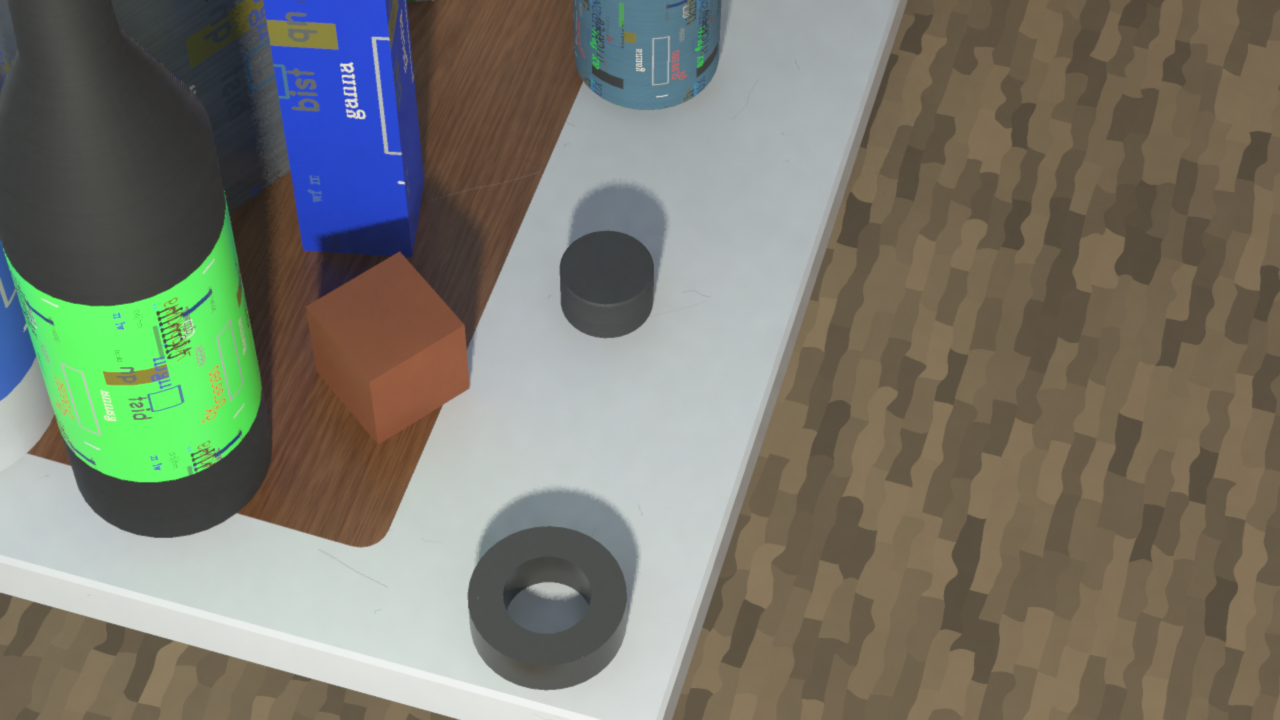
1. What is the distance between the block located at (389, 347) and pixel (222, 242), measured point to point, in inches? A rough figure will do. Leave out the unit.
5
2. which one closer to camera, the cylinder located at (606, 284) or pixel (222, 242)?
pixel (222, 242)
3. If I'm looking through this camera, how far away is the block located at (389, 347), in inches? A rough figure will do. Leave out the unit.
40
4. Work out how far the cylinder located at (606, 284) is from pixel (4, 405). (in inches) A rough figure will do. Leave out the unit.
9
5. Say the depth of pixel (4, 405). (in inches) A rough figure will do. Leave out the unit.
40
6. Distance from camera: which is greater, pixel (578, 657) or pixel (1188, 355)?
pixel (1188, 355)
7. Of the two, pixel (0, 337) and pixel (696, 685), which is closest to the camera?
pixel (0, 337)
